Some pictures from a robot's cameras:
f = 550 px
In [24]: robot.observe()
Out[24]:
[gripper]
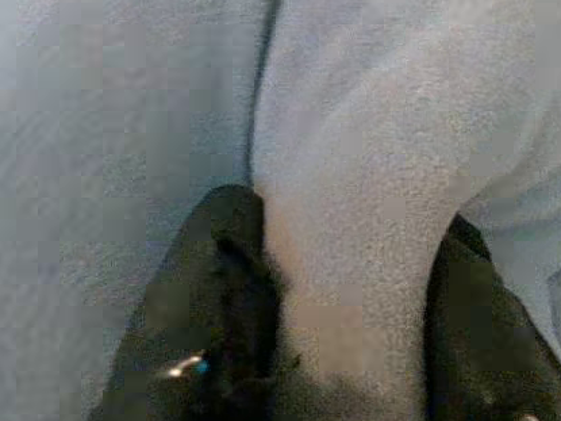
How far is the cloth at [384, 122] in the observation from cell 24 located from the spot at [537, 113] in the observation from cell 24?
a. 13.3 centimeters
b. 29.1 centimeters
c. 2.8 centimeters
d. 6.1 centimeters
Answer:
c.
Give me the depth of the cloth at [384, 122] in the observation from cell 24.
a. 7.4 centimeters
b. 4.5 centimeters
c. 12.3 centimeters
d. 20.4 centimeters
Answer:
a.
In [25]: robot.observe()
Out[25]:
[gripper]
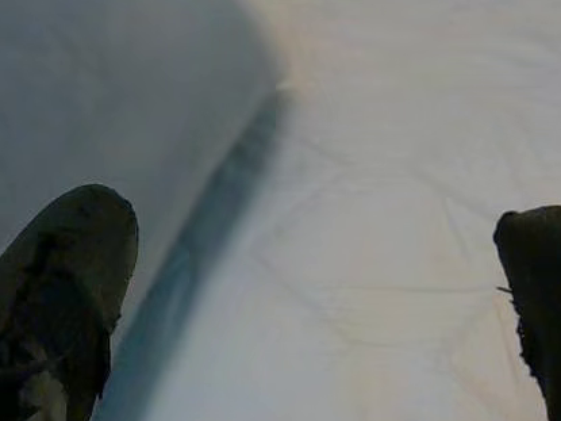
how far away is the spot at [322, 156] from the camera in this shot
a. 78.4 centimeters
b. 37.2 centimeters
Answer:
b.
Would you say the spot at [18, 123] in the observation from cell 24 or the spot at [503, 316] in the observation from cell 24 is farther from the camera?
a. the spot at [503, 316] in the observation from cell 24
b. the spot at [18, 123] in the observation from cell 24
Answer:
b.
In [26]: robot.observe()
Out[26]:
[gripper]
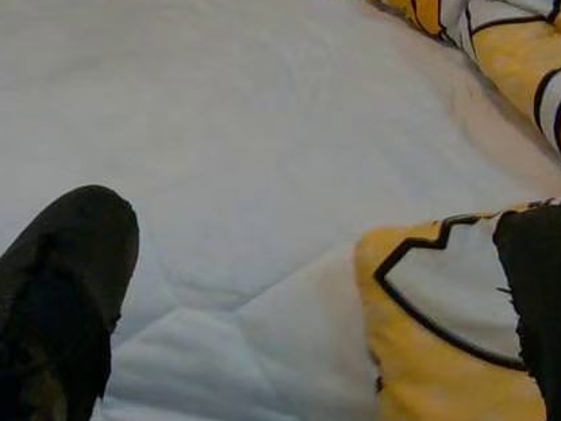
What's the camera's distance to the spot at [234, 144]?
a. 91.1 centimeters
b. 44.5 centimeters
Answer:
b.
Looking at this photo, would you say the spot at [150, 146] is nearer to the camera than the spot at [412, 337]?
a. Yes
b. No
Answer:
b.
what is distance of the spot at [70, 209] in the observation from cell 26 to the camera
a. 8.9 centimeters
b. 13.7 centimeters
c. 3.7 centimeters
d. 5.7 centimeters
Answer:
a.
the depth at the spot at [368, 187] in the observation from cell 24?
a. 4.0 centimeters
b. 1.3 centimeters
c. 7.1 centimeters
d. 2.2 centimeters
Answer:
c.
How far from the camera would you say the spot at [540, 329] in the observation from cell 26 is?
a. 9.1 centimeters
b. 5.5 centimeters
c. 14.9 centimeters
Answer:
a.
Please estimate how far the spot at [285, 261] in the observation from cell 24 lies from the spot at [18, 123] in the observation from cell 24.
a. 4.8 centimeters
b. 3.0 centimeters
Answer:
a.
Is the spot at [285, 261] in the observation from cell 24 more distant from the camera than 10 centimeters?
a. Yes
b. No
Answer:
b.
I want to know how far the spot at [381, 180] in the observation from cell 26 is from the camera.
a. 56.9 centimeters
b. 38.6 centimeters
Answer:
b.
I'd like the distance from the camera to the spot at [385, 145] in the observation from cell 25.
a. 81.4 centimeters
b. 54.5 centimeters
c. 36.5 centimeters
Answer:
c.
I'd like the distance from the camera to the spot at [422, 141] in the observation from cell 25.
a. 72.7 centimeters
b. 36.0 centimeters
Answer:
b.
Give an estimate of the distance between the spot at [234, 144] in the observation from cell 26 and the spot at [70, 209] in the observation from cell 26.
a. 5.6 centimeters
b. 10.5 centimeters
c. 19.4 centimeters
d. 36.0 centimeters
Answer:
d.
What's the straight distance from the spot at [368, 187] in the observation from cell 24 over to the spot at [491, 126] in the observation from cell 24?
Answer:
2.0 centimeters.
